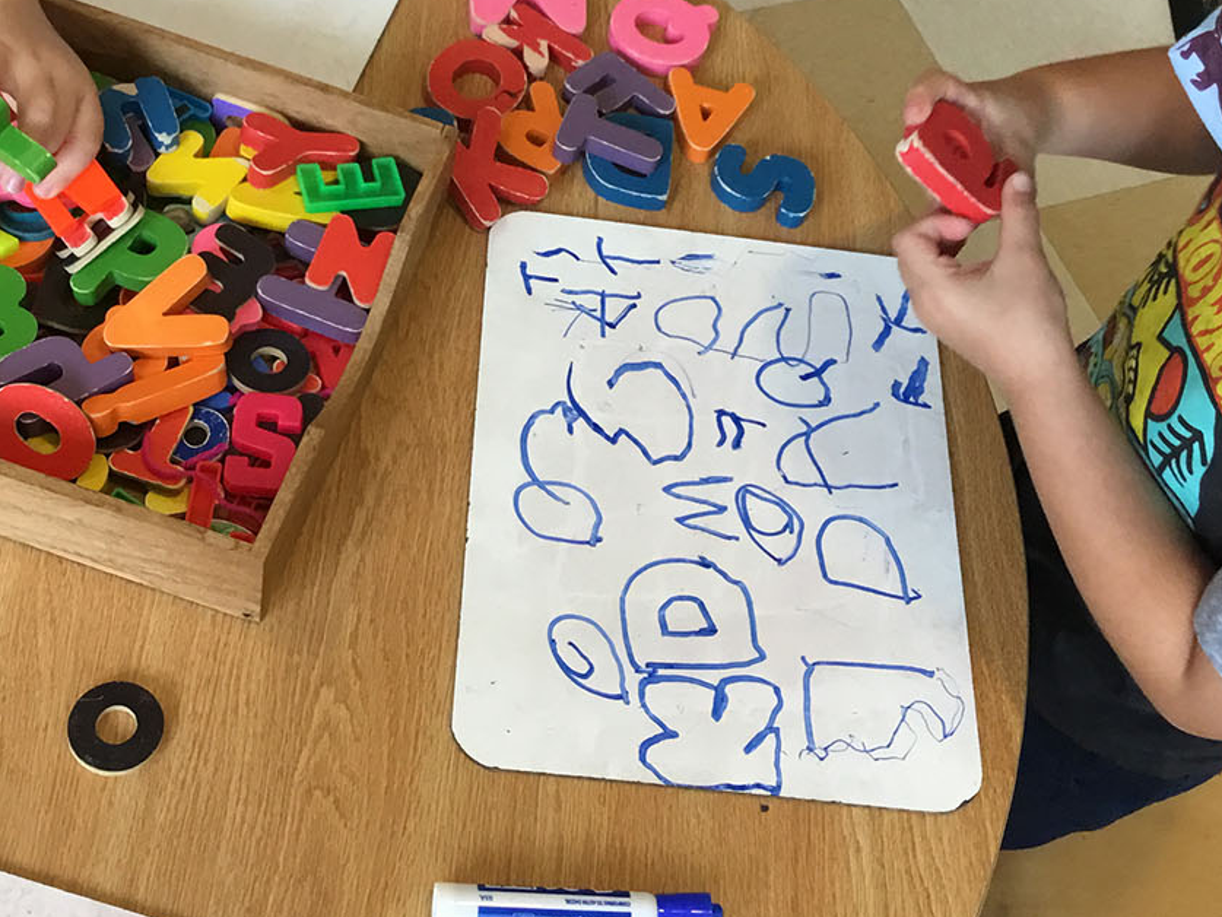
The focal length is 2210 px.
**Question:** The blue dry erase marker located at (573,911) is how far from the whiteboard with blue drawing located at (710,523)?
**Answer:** 0.188 m.

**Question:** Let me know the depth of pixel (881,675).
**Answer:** 0.954 m.

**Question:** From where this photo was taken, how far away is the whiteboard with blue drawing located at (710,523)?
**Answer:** 0.978 m.

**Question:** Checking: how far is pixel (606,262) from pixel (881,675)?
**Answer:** 0.233 m.

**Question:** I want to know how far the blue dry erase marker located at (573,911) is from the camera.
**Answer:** 0.865 m.

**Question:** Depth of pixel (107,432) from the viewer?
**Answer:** 0.949 m.

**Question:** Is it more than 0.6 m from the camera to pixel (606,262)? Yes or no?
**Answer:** Yes.

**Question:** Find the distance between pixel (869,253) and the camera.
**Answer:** 1.084 m.

